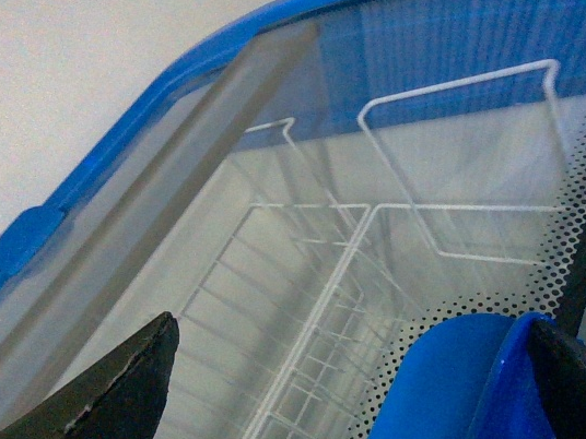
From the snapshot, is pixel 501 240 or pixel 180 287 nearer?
pixel 501 240

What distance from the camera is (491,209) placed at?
0.341 meters

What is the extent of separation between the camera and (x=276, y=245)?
2.030ft

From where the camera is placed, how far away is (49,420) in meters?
0.066

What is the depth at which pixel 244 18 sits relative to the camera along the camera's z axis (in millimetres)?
400

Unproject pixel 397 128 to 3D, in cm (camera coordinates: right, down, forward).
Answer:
(8.1, -7.1, 33.9)

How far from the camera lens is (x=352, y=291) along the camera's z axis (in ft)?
1.911

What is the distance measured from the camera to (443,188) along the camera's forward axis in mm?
359

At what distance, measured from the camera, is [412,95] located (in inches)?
12.18

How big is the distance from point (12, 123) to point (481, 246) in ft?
1.659

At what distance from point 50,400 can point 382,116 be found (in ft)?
1.016

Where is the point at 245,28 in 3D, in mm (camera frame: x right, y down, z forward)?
(-42, -168, 394)

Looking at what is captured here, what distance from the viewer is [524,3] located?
0.229 metres

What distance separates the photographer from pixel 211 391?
559 mm

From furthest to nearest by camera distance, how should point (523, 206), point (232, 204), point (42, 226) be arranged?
1. point (232, 204)
2. point (42, 226)
3. point (523, 206)

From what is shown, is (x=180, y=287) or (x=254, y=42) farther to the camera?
(x=180, y=287)

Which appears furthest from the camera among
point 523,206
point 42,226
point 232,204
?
point 232,204

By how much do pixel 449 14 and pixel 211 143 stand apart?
0.541 ft

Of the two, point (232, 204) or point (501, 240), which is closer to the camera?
point (501, 240)

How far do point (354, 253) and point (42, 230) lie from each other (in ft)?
1.023

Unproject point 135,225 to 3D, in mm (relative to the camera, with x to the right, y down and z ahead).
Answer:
(-94, 4, 263)

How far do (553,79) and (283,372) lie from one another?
0.937ft
